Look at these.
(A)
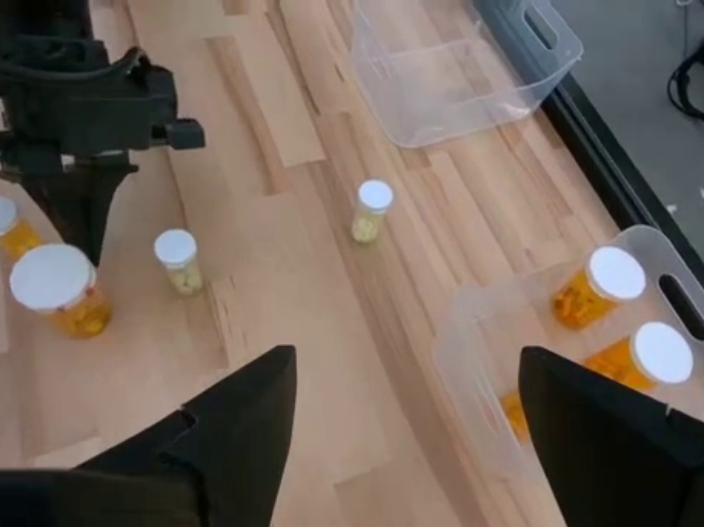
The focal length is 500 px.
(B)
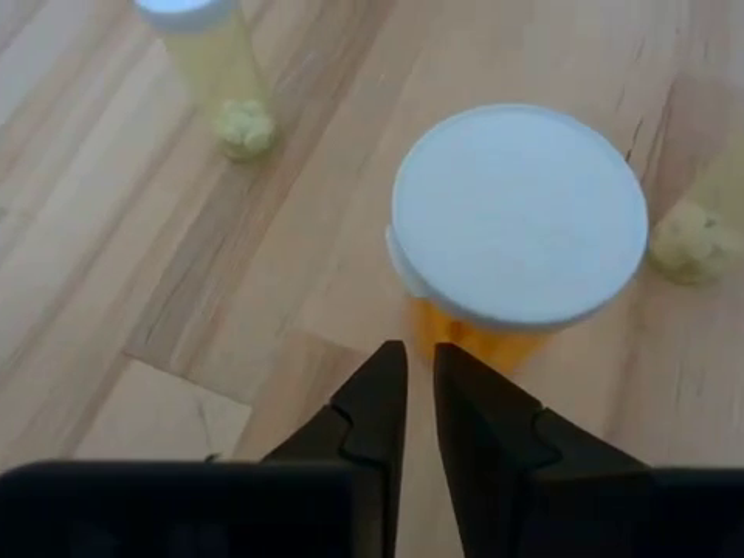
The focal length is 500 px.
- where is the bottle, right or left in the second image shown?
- left
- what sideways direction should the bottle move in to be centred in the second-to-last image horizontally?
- right
